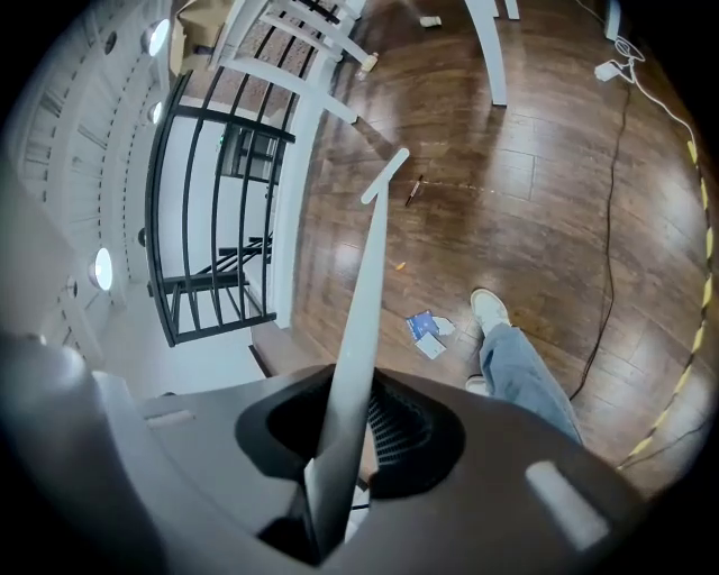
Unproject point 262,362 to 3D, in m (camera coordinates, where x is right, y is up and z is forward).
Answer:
(-1.489, -1.271, 2.368)

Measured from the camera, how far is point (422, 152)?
0.556 meters

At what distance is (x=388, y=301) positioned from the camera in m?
0.761

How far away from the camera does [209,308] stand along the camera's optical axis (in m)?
3.125

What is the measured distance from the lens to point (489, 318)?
477mm

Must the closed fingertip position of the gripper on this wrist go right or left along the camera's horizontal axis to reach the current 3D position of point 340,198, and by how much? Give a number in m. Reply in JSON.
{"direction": "left", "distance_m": 0.073}

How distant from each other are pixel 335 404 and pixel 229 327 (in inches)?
56.55

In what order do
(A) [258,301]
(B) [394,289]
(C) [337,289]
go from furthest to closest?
(A) [258,301] → (C) [337,289] → (B) [394,289]

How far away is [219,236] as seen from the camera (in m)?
4.192

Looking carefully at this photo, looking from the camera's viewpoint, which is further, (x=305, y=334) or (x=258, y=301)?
(x=258, y=301)

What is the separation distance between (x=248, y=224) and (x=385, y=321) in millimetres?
5618

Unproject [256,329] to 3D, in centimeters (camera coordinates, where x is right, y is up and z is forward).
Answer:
(-150.8, -71.6, 232.9)

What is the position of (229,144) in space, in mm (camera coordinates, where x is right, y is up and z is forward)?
(-4041, 4467, 3752)

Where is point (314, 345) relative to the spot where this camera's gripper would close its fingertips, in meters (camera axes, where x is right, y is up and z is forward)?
(-0.312, -0.428, 1.132)

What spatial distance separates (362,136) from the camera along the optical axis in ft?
2.392

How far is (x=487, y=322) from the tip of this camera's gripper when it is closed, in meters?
0.591

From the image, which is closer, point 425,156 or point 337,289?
point 425,156

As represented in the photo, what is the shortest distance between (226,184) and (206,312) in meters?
3.805

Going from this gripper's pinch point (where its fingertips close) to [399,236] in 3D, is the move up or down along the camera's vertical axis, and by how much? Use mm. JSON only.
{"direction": "up", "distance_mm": 249}

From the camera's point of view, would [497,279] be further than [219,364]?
No

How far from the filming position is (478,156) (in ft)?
1.416

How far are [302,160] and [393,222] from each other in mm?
881

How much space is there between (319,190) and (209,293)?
4.538 meters

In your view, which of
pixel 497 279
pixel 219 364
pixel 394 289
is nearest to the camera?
pixel 497 279

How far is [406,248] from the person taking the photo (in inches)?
26.55

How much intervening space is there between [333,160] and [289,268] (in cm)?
84.7

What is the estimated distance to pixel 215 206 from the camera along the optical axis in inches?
31.62
